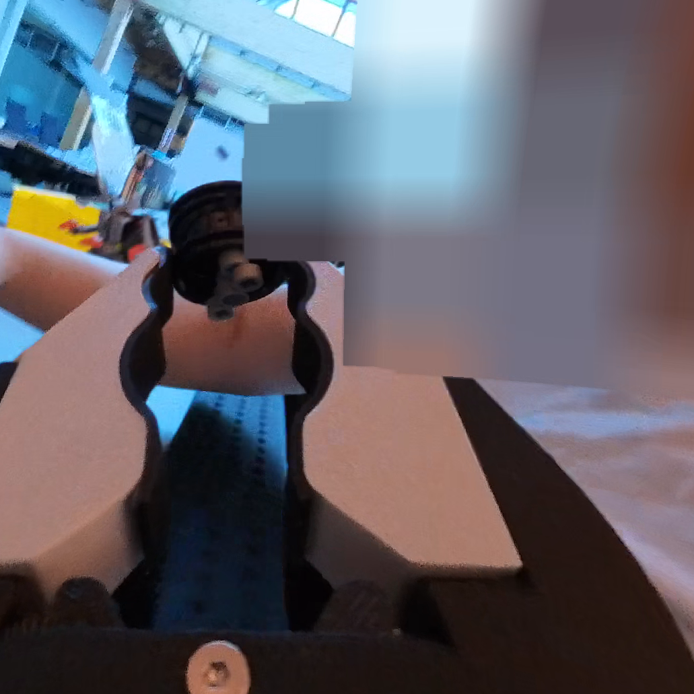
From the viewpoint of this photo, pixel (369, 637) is 6 centimeters away.
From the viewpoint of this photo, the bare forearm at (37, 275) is 29 centimeters away.
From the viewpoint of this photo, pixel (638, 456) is 25 centimeters away.
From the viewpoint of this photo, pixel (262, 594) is 29 centimeters away.
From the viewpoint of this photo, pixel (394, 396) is 9 centimeters away.
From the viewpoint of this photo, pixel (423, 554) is 7 centimeters away.
